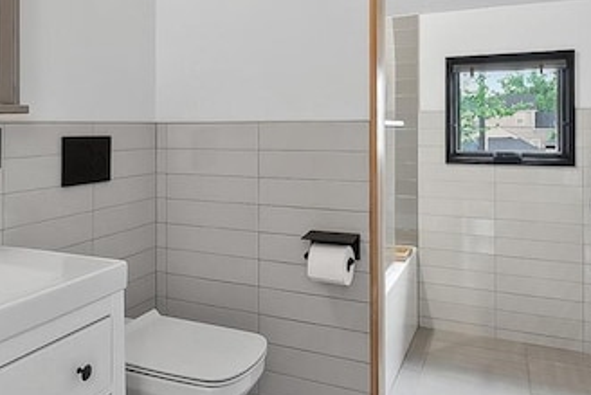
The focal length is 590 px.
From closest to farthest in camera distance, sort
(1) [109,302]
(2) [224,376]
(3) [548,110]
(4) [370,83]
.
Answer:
(1) [109,302]
(2) [224,376]
(4) [370,83]
(3) [548,110]

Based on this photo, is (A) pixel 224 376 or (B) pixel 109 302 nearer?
(B) pixel 109 302

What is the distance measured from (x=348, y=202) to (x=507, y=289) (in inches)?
74.7

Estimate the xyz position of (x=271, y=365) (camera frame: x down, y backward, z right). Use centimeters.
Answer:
(60, -224, -10)

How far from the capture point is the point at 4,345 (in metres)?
1.05

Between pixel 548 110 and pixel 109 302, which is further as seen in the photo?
pixel 548 110

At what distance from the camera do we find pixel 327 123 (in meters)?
2.09

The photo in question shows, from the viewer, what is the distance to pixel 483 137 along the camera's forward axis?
145 inches

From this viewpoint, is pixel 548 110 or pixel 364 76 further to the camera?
pixel 548 110

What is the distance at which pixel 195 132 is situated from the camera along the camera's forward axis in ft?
7.37

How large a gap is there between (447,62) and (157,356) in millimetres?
2608

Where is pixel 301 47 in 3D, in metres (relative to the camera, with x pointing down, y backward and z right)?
(-0.54, -2.09, 0.02)

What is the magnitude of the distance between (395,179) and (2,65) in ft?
8.27

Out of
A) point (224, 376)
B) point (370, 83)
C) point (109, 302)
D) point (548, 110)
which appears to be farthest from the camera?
point (548, 110)

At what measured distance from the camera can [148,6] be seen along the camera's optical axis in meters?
2.21

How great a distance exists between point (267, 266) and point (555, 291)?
2.01 metres

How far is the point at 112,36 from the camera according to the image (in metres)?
2.01

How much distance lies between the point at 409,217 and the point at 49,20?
2583 millimetres

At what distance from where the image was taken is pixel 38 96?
169cm

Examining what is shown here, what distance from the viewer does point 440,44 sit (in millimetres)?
3627

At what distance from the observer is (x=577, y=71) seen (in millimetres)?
3426

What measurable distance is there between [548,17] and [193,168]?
230 cm

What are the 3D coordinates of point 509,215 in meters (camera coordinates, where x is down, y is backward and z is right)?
(0.08, -3.59, 1.17)
